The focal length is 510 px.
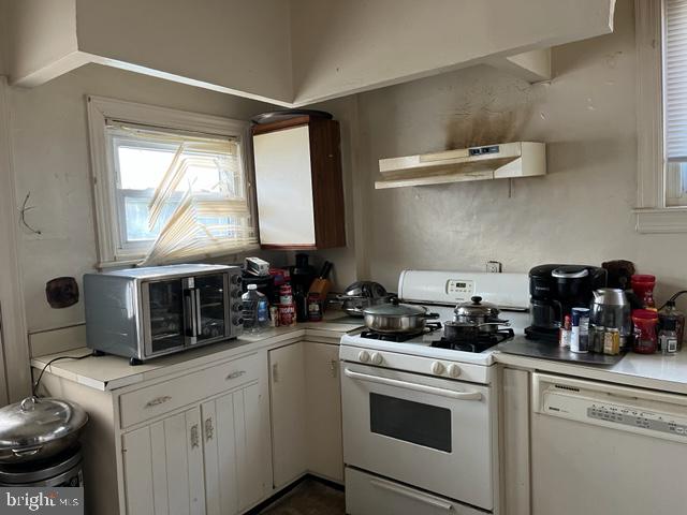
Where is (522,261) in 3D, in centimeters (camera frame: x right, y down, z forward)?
(92, 2, 264)

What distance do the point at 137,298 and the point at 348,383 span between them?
3.41 feet

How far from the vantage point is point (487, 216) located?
9.00 ft

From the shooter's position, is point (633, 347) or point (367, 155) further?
point (367, 155)

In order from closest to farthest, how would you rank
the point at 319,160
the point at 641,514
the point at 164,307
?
the point at 641,514 < the point at 164,307 < the point at 319,160

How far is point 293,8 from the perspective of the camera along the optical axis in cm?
258

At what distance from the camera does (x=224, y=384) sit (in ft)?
7.71

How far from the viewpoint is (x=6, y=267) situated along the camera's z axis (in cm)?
217

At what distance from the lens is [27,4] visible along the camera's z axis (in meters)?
2.02

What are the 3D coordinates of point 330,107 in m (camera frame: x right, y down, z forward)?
(-0.08, -0.95, 3.24)

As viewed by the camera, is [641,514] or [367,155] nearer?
[641,514]

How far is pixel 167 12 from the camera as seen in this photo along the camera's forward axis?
2033mm

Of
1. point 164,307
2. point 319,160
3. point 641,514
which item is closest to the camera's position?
point 641,514

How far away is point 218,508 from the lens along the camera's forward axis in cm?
233

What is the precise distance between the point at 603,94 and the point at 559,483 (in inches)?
66.4

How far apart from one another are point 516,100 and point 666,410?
5.19 feet

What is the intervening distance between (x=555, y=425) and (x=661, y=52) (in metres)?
1.62

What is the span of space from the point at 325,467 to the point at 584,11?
2376mm

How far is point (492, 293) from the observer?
260cm

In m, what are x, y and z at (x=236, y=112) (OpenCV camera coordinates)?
(-0.66, -0.89, 3.15)

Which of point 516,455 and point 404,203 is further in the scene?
point 404,203

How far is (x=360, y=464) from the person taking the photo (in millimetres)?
2455

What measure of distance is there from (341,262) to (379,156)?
2.31ft
